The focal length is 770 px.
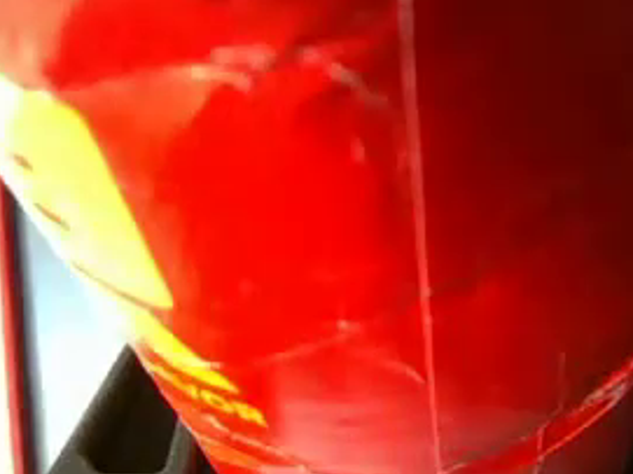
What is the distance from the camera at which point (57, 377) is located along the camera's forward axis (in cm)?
24.1

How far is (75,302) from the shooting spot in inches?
10.04

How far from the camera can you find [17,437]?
237 mm

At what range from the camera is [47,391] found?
240 millimetres
